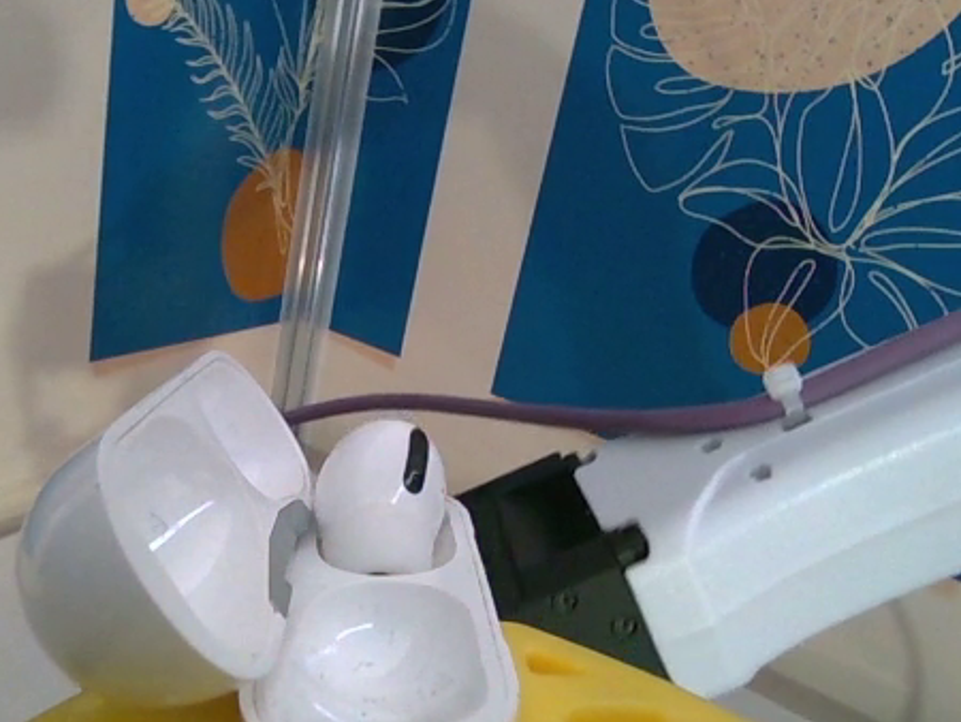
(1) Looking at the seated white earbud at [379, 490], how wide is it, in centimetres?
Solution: 1.3 centimetres
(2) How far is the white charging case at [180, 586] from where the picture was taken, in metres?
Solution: 0.060 metres
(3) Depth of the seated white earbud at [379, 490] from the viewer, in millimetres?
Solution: 81 millimetres
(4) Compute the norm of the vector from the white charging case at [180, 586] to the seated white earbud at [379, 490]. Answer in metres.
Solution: 0.026 metres
